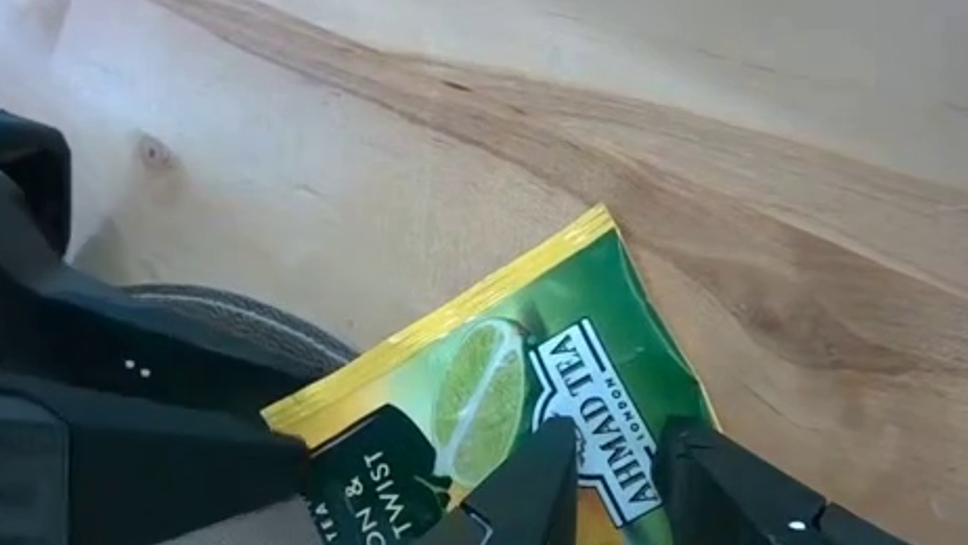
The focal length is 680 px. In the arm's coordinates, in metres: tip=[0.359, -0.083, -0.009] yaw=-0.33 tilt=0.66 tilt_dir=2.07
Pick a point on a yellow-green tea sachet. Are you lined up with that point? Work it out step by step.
Yellow-green tea sachet: at (501, 418)
Going straight down, the gripper lands at: (635, 456)
Gap right in the image: about -0.019 m
Gap up in the image: about 0.006 m
Image right, in the arm's axes = (cos(yaw), sin(yaw)) = (cos(-0.33), sin(-0.33)) = (0.946, -0.324)
Image up, in the arm's axes = (-sin(yaw), cos(yaw)) = (0.324, 0.946)
Move = gap right * image right + gap up * image up = -0.019 * (0.946, -0.324) + 0.006 * (0.324, 0.946) = (-0.016, 0.012) m
Target = tip + move = (0.359, -0.083) + (-0.016, 0.012) = (0.343, -0.071) m
Distance to move = sqrt((-0.016)^2 + 0.012^2) = 0.02000 m
Lined up (within 0.02 m)? 0.02000 >= 0.02, so no
